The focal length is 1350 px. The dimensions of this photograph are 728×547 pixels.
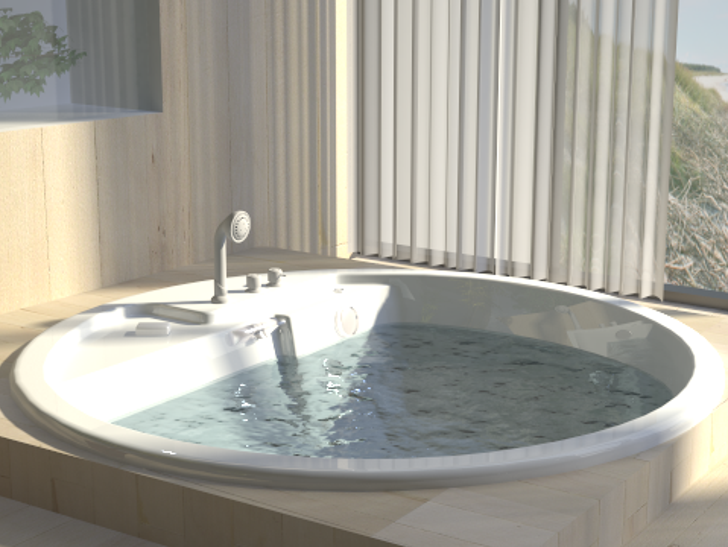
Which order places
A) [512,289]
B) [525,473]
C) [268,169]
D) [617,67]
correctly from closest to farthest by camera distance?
[525,473], [512,289], [617,67], [268,169]

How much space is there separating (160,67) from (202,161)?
0.33 metres

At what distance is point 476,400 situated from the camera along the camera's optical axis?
3.18 meters

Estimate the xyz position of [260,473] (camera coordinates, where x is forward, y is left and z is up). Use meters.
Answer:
(2.40, 0.18, -0.35)

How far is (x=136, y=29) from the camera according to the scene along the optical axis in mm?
3868

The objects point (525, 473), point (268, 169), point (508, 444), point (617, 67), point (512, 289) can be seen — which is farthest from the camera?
point (268, 169)

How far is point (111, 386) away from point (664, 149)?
6.02ft

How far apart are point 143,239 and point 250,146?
0.52 meters

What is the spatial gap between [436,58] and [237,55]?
65 cm

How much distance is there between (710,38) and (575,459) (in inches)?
454

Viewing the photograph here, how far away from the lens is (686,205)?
1363 centimetres

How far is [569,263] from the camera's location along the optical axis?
13.8 ft

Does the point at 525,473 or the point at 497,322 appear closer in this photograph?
the point at 525,473

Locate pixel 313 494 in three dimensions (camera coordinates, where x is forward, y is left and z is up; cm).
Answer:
(236, 9, -38)

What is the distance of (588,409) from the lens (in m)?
3.11

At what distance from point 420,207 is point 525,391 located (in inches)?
54.6

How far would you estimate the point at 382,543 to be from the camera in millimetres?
2174

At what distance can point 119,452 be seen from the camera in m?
2.52

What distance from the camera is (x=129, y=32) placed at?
3851 millimetres

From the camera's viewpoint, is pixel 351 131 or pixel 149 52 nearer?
pixel 149 52

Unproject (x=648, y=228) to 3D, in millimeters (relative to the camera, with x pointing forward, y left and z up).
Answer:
(4039, -865, 137)

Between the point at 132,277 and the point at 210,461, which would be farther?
the point at 132,277

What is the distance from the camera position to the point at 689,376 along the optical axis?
9.90ft
